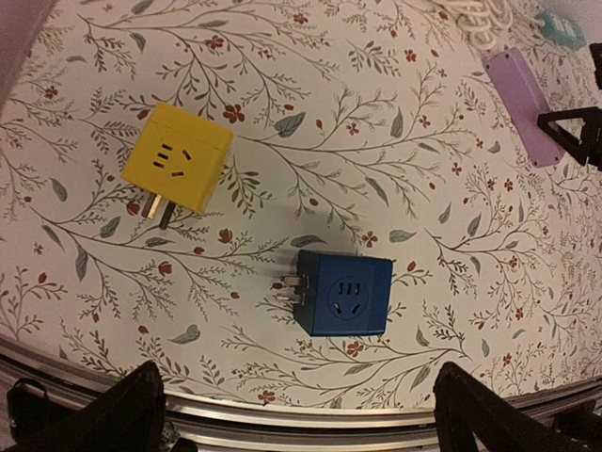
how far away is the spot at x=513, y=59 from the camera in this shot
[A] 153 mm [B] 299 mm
[B]
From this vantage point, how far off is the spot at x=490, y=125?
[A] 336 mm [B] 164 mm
[A]
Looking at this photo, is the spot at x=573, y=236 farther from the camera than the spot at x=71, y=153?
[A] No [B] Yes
[B]
